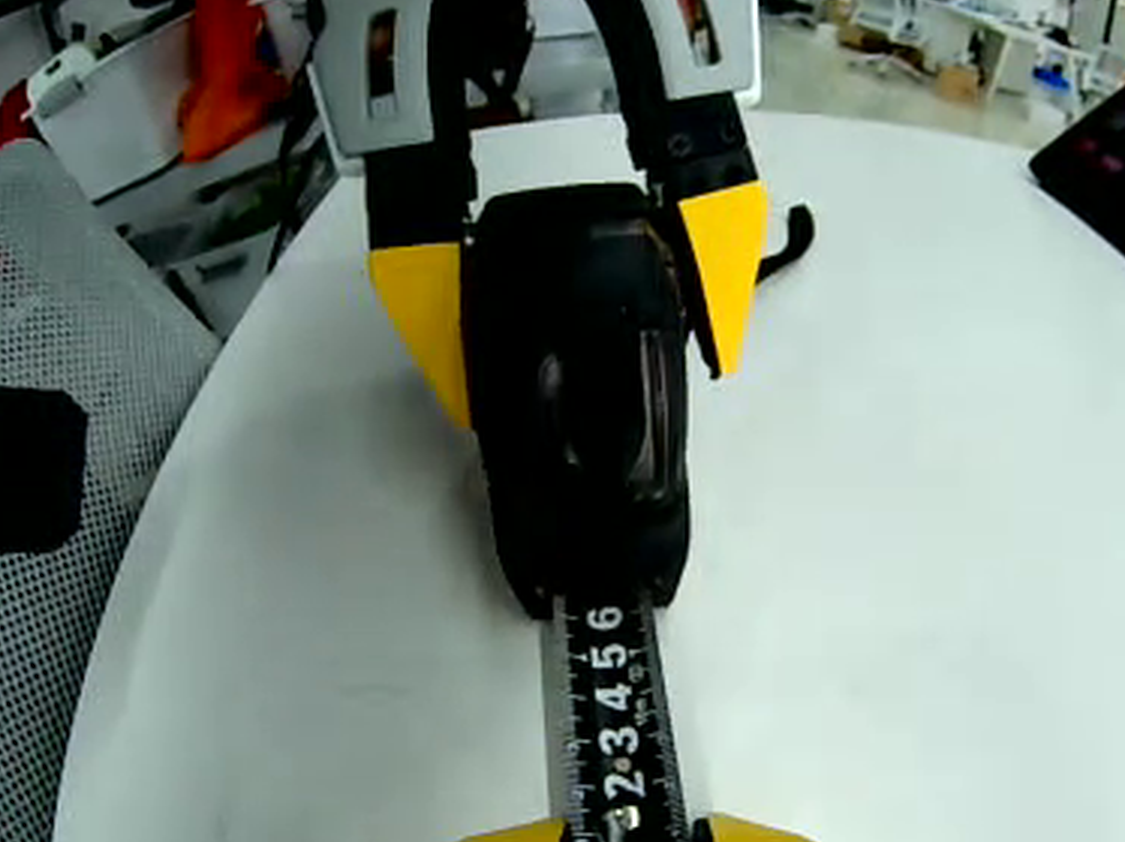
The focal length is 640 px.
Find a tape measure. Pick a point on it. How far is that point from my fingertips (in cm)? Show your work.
Where the fingertips would meet: at (653, 799), depth ~ 12.5 cm
Tape measure: at (624, 810), depth ~ 11.4 cm
Forward = object depth - fingertip depth = 11.4 - 12.5 = -1.1 cm
Right of the fingertips ~ -0.6 cm
Down from the fingertips ~ -0.3 cm
Total distance = sqrt(forward**2 + right**2 + down**2) = sqrt((-1.1)**2 + (-0.6)**2 + (-0.3)**2) = 1.3 cm
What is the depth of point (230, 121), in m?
0.796
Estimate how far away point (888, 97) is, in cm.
253.2
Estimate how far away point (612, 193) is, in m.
0.136
